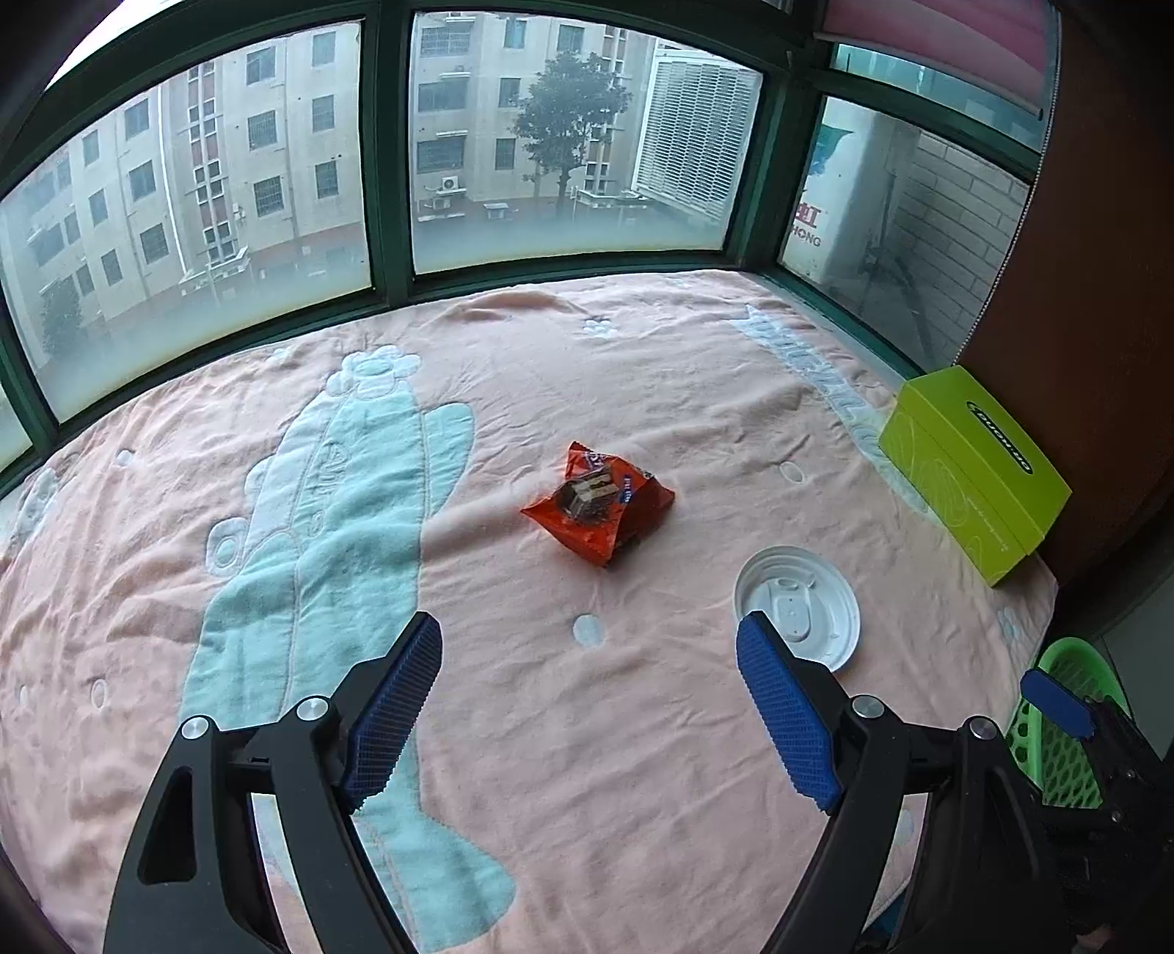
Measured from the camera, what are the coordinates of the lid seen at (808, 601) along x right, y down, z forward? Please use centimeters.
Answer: (15.4, 7.0, 28.0)
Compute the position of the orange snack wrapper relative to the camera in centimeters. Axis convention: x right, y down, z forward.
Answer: (1.3, 0.3, 29.1)
